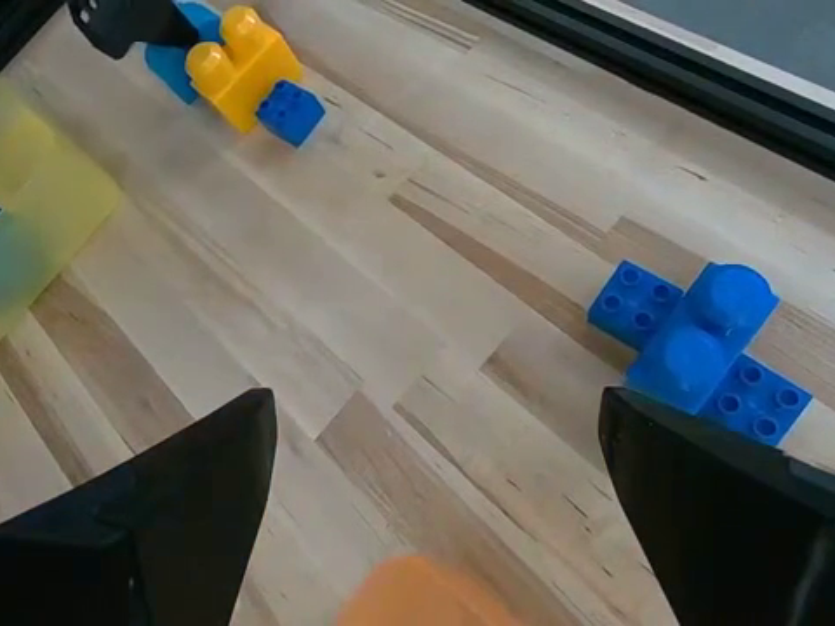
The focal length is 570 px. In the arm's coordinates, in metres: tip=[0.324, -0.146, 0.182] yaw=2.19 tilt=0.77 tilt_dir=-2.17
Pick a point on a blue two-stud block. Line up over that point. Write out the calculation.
Blue two-stud block: pixel (689, 331)
Spot straight below the gripper: (532, 478)
Offset right in the image: about 0.072 m
Offset up in the image: about 0.052 m
Image right, in the arm's axes = (cos(yaw), sin(yaw)) = (cos(2.19), sin(2.19)) = (-0.580, 0.814)
Image up, in the arm's axes = (-sin(yaw), cos(yaw)) = (-0.814, -0.580)
Move = offset right * image right + offset up * image up = 0.072 * (-0.580, 0.814) + 0.052 * (-0.814, -0.580) = (-0.084, 0.028) m
New position = tip + move = (0.324, -0.146) + (-0.084, 0.028) = (0.240, -0.118) m
Distance to move = sqrt((-0.084)^2 + 0.028^2) = 0.089 m
Lined up already (within 0.02 m)? 0.089 >= 0.02, so no
